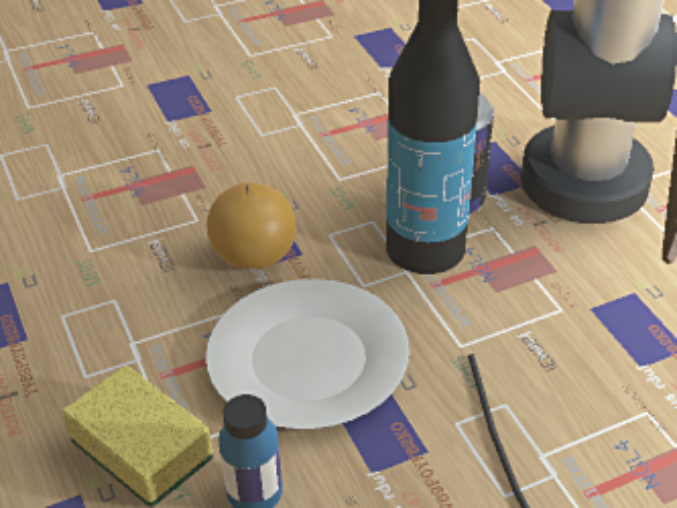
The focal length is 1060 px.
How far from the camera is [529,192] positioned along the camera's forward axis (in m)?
1.04

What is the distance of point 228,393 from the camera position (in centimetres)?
85.6

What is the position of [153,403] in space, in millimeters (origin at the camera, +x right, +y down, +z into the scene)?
(-141, 115, 819)

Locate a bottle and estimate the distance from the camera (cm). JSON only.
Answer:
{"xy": [251, 456], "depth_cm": 74.1}

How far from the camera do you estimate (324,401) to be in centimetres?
85.8

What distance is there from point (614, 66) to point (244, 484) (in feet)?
1.59

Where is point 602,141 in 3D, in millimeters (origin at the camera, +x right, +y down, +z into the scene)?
(249, -106, 985)

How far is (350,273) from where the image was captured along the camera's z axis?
0.98 metres

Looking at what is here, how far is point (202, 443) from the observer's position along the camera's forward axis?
2.635 ft

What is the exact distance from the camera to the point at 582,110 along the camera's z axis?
95.4 cm

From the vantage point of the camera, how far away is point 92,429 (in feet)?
2.63

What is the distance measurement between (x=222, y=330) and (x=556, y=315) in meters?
0.29

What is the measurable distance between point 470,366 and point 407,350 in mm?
56

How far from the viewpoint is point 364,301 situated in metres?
0.93
